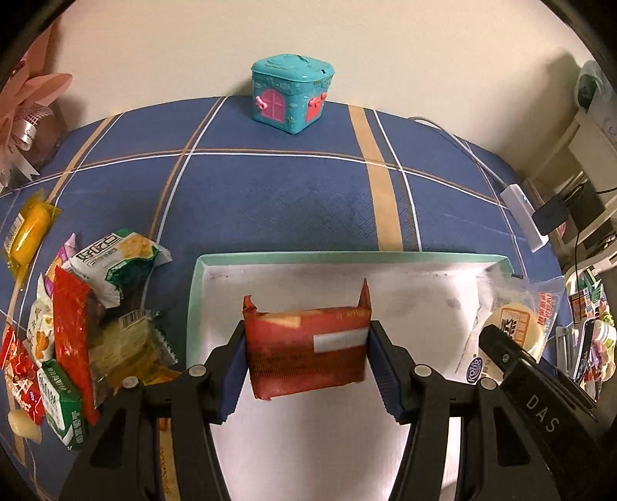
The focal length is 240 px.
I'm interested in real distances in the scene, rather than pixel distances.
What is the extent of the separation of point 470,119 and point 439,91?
0.308 ft

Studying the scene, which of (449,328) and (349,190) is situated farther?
(349,190)

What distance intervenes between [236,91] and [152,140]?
0.501 feet

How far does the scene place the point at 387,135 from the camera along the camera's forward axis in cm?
28.0

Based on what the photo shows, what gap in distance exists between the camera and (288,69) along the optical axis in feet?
0.60

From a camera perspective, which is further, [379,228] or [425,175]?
[425,175]

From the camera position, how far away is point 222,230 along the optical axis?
0.597 feet

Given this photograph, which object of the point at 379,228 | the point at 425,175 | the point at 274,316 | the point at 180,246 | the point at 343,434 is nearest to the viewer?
the point at 274,316

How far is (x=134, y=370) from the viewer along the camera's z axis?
3.92 inches

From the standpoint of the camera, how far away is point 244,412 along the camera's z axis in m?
0.13

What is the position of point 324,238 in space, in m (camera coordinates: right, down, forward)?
(0.014, -0.021, 0.191)

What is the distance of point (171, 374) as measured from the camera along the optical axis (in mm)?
114

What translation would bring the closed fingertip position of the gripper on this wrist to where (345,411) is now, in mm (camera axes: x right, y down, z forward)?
(26, 65, 7)

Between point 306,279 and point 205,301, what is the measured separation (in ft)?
0.24

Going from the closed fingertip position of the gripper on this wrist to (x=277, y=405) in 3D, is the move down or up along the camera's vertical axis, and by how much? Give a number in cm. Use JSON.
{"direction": "down", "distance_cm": 5.7}

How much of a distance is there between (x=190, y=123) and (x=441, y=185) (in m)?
0.33

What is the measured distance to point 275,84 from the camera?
196 mm

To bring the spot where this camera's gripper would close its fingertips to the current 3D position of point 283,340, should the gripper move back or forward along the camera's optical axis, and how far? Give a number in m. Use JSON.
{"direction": "back", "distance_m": 0.029}

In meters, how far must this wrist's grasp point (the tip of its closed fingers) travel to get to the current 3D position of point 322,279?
0.05

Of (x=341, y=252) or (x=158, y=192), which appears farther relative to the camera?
(x=158, y=192)

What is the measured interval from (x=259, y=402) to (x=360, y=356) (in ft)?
0.25

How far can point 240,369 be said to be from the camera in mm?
92

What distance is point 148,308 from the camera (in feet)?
0.48

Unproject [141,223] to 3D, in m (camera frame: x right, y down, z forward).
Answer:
(-0.149, -0.037, 0.173)

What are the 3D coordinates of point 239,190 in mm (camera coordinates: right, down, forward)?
(-61, -66, 200)

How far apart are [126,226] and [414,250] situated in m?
0.27

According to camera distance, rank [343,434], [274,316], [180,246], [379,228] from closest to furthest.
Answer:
[274,316], [343,434], [180,246], [379,228]
